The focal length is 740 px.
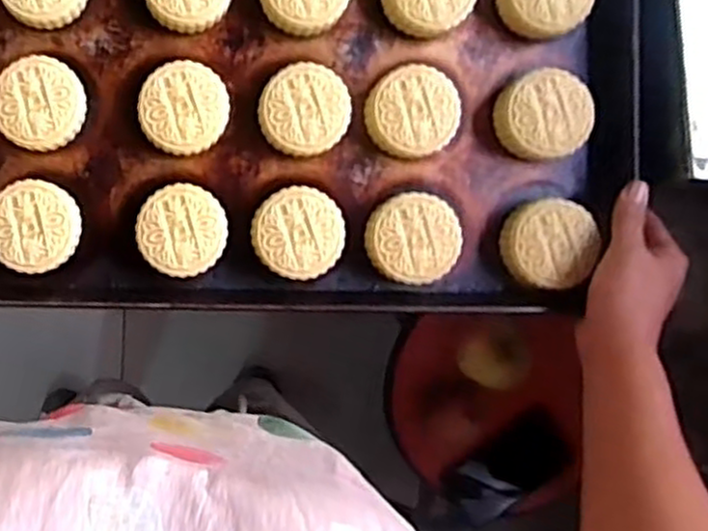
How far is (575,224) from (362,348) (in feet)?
3.296

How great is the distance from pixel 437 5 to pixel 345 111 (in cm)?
10.5

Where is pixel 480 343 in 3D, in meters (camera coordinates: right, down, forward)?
(0.144, 0.090, 0.968)

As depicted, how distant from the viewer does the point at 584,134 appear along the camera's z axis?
1.924 ft

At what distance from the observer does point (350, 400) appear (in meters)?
1.562

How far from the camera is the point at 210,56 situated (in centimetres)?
54.6

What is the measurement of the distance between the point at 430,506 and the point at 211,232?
660 millimetres

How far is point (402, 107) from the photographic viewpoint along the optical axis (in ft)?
1.822

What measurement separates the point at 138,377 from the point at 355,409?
44.9 centimetres

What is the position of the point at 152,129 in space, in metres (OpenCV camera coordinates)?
(-0.146, -0.099, 0.516)

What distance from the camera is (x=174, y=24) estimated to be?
519 mm

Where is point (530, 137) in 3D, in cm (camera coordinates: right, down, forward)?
(12.5, -9.7, 58.1)

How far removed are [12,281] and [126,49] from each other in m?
0.196

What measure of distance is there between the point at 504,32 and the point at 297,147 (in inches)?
7.53

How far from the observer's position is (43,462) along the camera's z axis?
0.301 meters

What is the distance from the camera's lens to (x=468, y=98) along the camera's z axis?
59.6cm

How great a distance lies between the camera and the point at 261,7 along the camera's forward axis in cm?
55.4

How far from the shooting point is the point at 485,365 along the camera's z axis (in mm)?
955
